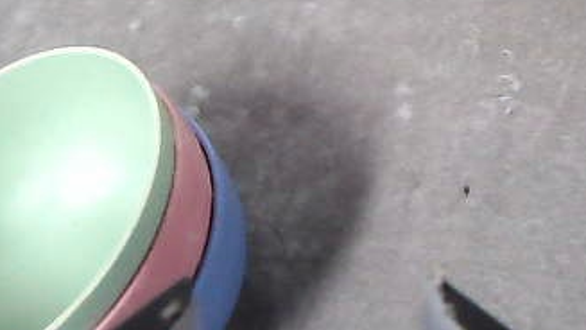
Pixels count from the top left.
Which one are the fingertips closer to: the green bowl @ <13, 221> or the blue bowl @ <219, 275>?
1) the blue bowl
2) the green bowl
1
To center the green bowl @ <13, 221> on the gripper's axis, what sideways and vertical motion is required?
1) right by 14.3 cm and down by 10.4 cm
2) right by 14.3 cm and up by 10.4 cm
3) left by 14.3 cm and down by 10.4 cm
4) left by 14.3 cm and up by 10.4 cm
3
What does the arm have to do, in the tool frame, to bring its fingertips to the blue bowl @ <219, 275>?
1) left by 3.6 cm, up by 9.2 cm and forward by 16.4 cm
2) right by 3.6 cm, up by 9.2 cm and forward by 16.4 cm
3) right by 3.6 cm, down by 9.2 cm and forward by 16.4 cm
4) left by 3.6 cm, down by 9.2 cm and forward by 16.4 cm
4
